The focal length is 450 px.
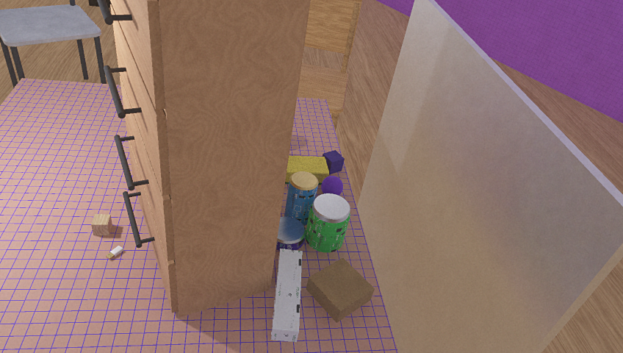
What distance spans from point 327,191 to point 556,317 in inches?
22.38

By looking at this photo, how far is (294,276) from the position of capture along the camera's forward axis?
0.913 metres

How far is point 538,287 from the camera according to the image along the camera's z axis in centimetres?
80.9

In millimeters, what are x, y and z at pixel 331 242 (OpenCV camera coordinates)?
(44, 145, 997)

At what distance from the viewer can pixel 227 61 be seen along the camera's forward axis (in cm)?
56.5

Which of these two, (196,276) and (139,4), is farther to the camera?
(196,276)

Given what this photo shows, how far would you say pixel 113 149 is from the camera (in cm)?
119.9

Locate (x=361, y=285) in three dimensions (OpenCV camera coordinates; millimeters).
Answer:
(100, 220, 914)

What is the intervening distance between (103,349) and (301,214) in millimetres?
477

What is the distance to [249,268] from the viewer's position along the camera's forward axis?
0.849 meters

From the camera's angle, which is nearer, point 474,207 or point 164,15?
point 164,15

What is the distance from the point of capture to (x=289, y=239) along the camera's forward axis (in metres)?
0.991

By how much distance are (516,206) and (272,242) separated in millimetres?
476

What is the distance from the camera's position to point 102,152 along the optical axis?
3.882 feet

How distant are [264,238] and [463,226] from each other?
513mm

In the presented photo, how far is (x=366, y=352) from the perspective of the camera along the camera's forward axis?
844 millimetres

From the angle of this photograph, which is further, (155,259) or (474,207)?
(474,207)
